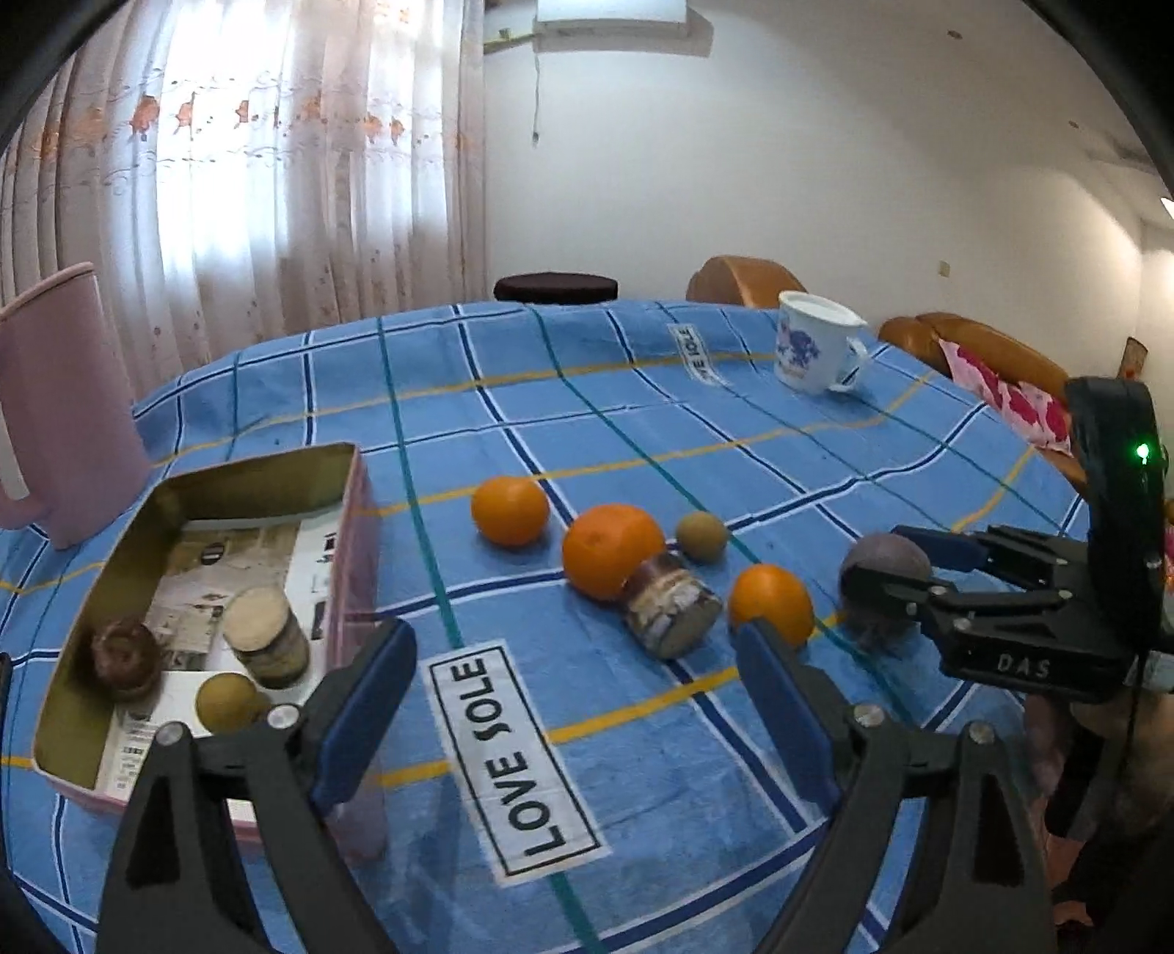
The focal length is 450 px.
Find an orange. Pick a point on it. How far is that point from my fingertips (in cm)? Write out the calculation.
Where the fingertips would meet: pixel (573, 619), depth ≈ 13.1 cm
Orange: pixel (609, 541), depth ≈ 18.7 cm
Ahead = object depth - fingertip depth = 18.7 - 13.1 = 5.6 cm
Right of the fingertips ≈ 1.5 cm
Down from the fingertips ≈ -1.8 cm
Straight-line distance = sqrt(ahead^2 + right^2 + down^2) = sqrt(5.6^2 + 1.5^2 + (-1.8)^2) = 6.1 cm
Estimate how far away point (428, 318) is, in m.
0.398
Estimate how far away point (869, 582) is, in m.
0.160
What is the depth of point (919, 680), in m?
0.151
